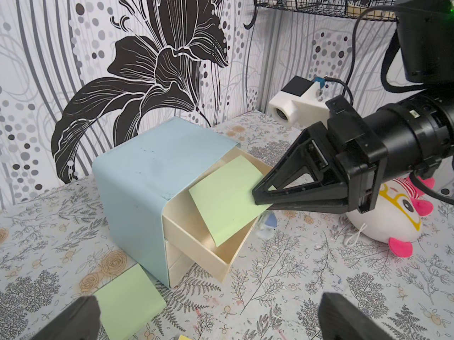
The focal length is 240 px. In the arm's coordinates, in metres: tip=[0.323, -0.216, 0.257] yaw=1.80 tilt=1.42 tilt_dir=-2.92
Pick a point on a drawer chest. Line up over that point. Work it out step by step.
Drawer chest: at (151, 172)
Where the gripper would land: below the image
Error right in the image ≈ -0.064 m
Error up in the image ≈ 0.191 m
Image right, in the arm's axes = (cos(yaw), sin(yaw)) = (cos(1.80), sin(1.80)) = (-0.227, 0.974)
Image up, in the arm's axes = (-sin(yaw), cos(yaw)) = (-0.974, -0.227)
Move = error right × image right + error up × image up = -0.064 × (-0.227, 0.974) + 0.191 × (-0.974, -0.227) = (-0.172, -0.106) m
Goal = tip + move = (0.323, -0.216) + (-0.172, -0.106) = (0.151, -0.322) m
Distance to move = √((-0.172)² + (-0.106)²) = 0.202 m
Lined up to begin with (within 0.02 m)? 0.202 ≥ 0.02, so no
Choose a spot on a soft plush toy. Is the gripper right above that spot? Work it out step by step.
Soft plush toy: at (391, 212)
Where the gripper would land: below the image
Error right in the image ≈ 0.316 m
Error up in the image ≈ 0.236 m
Image right, in the arm's axes = (cos(yaw), sin(yaw)) = (cos(1.80), sin(1.80)) = (-0.227, 0.974)
Image up, in the arm's axes = (-sin(yaw), cos(yaw)) = (-0.974, -0.227)
Move = error right × image right + error up × image up = 0.316 × (-0.227, 0.974) + 0.236 × (-0.974, -0.227) = (-0.302, 0.254) m
Goal = tip + move = (0.323, -0.216) + (-0.302, 0.254) = (0.021, 0.038) m
Distance to move = √((-0.302)² + 0.254²) = 0.395 m
Lined up (within 0.02 m)? 0.395 ≥ 0.02, so no
